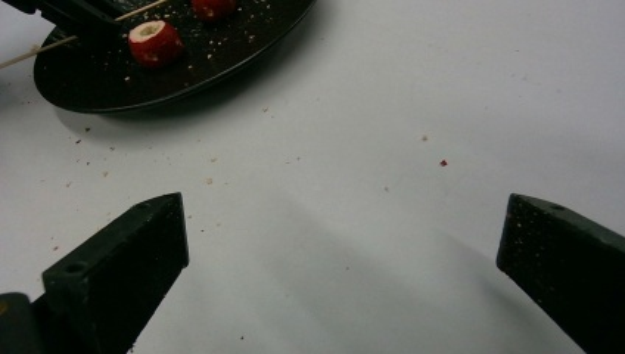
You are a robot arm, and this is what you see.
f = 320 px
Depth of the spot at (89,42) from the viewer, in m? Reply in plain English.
The camera is separated from the spot at (89,42) by 0.235 metres.
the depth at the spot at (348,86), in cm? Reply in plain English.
The spot at (348,86) lies at roughly 17.3 centimetres from the camera.
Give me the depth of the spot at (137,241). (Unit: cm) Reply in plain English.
The estimated depth of the spot at (137,241) from the camera is 6.8 centimetres.
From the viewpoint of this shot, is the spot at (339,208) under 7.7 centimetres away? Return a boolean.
false
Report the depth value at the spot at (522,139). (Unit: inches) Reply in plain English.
Relative to the camera, the spot at (522,139) sits at a depth of 5.2 inches.
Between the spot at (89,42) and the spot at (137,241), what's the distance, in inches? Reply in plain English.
In the real scene, the spot at (89,42) and the spot at (137,241) are separated by 9.4 inches, point to point.
